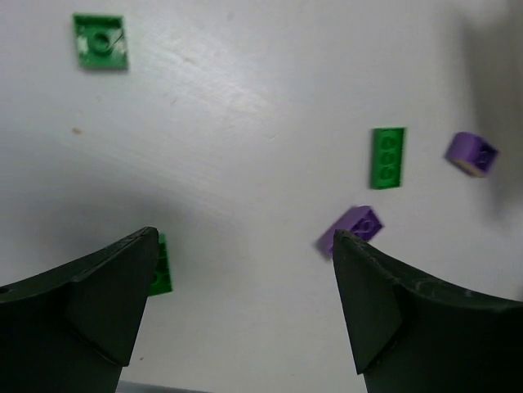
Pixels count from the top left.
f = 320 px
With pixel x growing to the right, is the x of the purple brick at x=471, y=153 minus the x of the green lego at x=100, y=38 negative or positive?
positive
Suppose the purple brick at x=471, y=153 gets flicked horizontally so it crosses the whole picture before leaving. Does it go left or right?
left
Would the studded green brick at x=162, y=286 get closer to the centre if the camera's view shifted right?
no
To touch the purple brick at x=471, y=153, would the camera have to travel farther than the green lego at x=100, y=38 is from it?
yes
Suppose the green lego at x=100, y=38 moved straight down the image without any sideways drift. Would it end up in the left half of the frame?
yes
